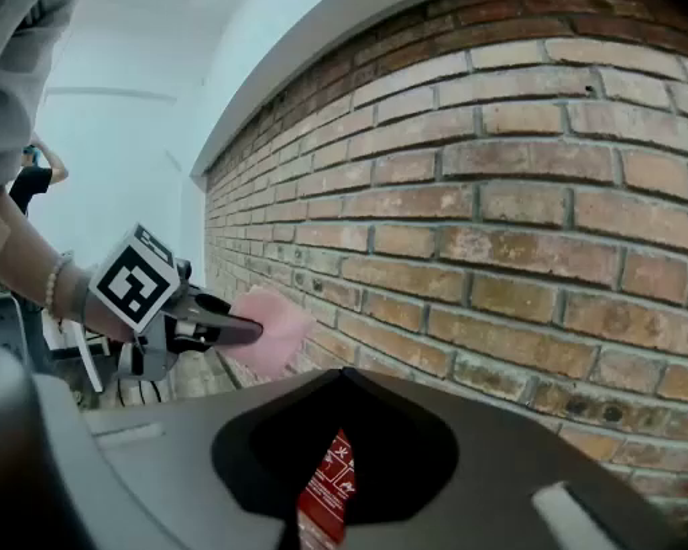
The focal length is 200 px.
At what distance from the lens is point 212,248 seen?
4.111 feet

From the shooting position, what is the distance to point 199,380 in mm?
1141

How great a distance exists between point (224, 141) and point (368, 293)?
1.076 meters

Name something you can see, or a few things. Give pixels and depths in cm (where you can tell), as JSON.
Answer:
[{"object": "red box", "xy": [327, 492]}, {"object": "pink cloth", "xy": [270, 329], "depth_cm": 25.9}]

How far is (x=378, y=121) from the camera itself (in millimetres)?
321

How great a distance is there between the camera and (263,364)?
0.260 meters

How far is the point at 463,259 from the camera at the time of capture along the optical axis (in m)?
0.255

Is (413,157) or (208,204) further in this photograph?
(208,204)

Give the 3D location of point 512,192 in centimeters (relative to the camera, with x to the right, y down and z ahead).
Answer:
(21.2, -10.3, 20.1)

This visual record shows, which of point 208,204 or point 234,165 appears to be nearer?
point 234,165

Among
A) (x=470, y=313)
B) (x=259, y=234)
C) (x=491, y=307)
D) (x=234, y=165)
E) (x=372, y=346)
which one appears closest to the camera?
(x=491, y=307)

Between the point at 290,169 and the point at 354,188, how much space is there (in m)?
0.260

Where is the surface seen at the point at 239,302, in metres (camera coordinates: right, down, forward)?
(-0.135, 0.036, 0.243)

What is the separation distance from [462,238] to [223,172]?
4.270ft

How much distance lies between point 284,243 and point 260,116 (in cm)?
58.6

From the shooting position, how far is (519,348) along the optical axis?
0.679 ft

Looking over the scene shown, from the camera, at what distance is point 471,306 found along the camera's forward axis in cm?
25.1

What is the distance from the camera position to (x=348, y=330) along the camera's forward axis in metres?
0.416
